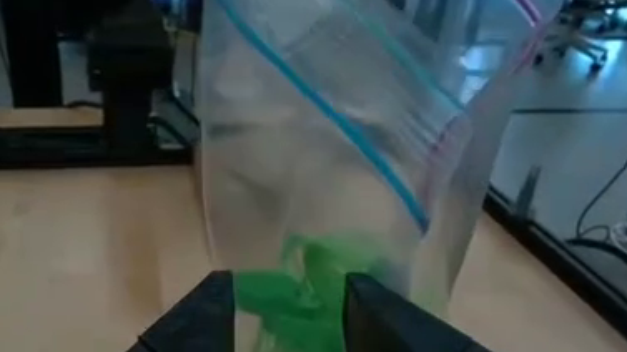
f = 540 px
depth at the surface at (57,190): 51.2 cm.
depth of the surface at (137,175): 56.2 cm.
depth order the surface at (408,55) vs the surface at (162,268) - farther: The surface at (162,268).
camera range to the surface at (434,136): 13.1 cm.
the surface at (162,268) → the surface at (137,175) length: 16.5 cm.
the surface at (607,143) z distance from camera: 307.3 cm.
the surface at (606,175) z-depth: 268.4 cm.
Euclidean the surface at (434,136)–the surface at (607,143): 330.1 cm.
